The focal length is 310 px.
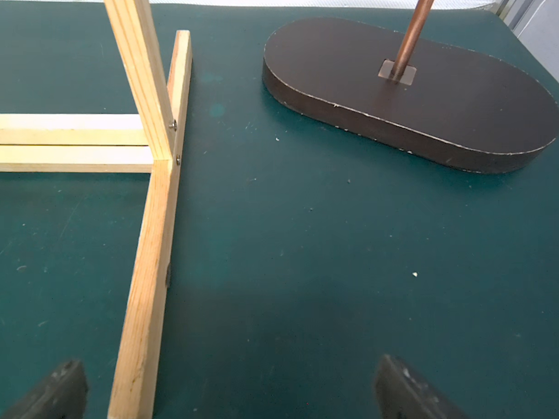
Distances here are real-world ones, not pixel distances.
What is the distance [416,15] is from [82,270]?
26.8 cm

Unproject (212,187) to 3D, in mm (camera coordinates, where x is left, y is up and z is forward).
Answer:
(46, 14, 203)

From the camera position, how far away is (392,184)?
229 mm

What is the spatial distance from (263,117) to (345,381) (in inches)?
7.11

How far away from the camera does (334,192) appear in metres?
0.218

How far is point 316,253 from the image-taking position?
18.9cm

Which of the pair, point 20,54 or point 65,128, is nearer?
point 65,128

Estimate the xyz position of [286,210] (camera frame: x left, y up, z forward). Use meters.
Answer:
(-0.003, 0.000, 0.203)

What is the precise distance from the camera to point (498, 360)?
0.172m

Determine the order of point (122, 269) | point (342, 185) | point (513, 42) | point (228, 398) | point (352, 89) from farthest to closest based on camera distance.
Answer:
point (513, 42) > point (352, 89) > point (342, 185) > point (122, 269) > point (228, 398)

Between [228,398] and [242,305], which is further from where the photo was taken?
[242,305]

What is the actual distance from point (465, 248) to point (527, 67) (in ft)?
0.791

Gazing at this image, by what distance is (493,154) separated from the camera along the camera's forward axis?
0.230m

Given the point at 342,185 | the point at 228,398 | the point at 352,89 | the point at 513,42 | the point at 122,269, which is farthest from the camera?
the point at 513,42

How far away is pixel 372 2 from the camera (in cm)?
37.9

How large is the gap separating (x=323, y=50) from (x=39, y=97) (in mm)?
250

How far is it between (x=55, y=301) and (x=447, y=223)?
236 millimetres

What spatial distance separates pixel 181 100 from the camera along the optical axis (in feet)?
0.712

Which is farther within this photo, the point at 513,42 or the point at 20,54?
the point at 513,42

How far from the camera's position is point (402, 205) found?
22.0cm

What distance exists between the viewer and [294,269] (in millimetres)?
181

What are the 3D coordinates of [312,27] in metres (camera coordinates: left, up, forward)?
(-0.028, 0.161, 0.300)

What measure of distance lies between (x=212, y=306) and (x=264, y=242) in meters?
0.048
